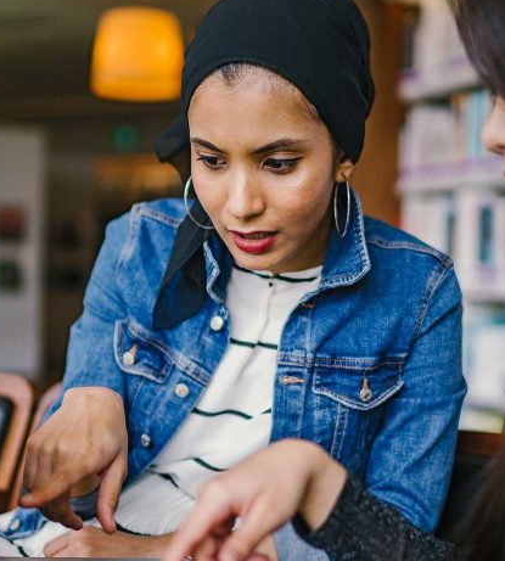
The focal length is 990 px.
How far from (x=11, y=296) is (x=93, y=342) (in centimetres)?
731

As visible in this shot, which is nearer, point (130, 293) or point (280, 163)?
point (280, 163)

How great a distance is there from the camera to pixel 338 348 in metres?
1.34

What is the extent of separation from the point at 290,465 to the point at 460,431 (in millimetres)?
624

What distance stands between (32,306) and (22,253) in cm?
46

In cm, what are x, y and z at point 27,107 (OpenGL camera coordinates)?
(-253, 194, -1125)

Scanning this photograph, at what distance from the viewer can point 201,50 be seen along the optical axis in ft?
4.00

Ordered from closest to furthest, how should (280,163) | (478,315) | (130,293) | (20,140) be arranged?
(280,163) < (130,293) < (478,315) < (20,140)

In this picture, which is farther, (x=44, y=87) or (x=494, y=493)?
(x=44, y=87)

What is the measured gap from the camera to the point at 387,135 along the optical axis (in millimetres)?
3904

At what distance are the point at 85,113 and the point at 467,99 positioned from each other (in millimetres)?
8383

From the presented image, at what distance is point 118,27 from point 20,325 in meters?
3.90

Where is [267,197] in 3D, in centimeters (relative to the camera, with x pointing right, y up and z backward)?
(2, 10, -120)

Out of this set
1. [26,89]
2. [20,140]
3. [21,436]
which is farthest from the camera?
[26,89]

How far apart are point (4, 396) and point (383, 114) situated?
2.37 m

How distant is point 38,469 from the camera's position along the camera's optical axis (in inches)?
45.4

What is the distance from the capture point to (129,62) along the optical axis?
5244 millimetres

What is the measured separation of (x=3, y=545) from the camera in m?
1.37

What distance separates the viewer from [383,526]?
100 centimetres

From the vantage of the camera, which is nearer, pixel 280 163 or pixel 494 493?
pixel 494 493

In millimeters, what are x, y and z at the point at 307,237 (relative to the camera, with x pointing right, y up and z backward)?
(70, 55, -1272)

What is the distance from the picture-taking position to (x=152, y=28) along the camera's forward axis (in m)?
5.28

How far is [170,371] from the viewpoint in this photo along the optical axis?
1.38 m
